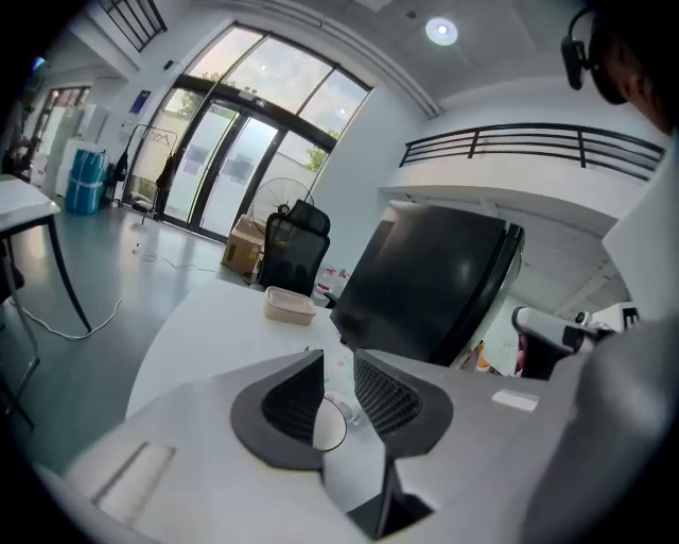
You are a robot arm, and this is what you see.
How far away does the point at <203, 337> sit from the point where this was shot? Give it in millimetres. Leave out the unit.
257

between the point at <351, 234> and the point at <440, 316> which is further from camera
point at <351, 234>

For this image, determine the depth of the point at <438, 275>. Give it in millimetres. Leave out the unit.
313

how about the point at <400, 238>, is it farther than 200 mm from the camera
yes

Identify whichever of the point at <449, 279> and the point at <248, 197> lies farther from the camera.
point at <248, 197>

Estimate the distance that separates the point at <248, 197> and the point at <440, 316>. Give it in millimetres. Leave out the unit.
3188

